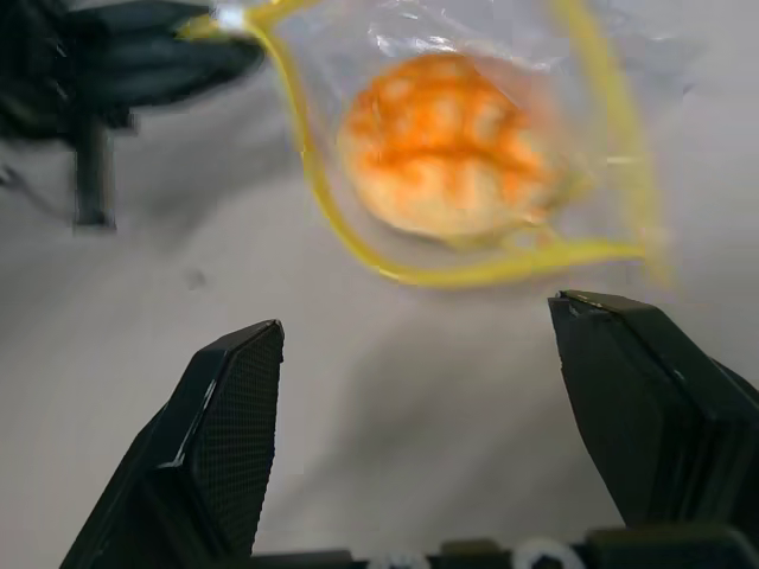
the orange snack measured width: 69mm
